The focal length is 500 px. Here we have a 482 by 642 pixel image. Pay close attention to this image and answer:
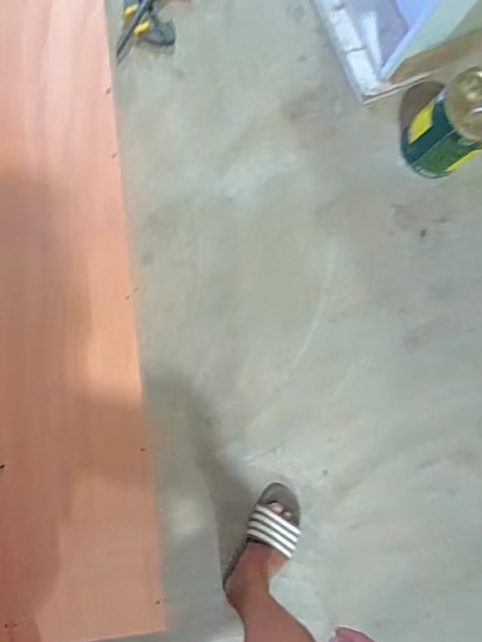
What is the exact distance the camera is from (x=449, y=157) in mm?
1122

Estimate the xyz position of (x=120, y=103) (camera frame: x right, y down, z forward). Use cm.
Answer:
(-27.6, -49.0, 112.0)

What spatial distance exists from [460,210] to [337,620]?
98.3 centimetres

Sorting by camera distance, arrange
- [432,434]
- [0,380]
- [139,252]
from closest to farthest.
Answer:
[0,380], [139,252], [432,434]

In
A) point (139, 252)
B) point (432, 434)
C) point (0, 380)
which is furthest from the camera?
point (432, 434)

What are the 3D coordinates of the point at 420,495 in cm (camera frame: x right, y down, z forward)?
(42.2, 41.7, 121.0)

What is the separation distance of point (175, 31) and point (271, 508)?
111.0 cm

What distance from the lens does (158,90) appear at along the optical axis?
1.152 m

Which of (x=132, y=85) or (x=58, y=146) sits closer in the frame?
(x=58, y=146)

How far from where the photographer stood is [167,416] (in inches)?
43.77

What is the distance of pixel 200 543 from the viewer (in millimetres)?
1089

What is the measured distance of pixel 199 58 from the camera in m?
1.184

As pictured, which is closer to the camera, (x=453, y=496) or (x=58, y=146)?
(x=58, y=146)

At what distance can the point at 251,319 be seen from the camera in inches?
45.09

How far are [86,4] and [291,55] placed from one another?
494 millimetres

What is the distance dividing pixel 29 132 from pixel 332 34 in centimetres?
74.8

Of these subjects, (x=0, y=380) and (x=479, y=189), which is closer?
(x=0, y=380)

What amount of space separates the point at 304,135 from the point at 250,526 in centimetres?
90.6

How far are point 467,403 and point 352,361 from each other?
296 millimetres

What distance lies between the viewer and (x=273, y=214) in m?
1.171

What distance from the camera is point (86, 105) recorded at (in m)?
0.921

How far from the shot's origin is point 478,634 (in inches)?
45.43

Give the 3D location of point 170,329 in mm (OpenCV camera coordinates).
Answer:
(-164, 20, 1127)
